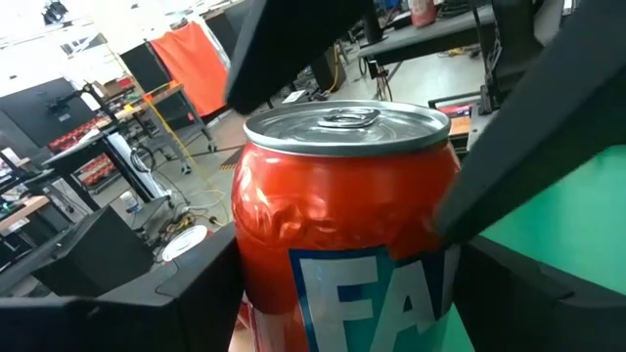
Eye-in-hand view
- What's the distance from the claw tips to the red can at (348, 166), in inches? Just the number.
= 1.8
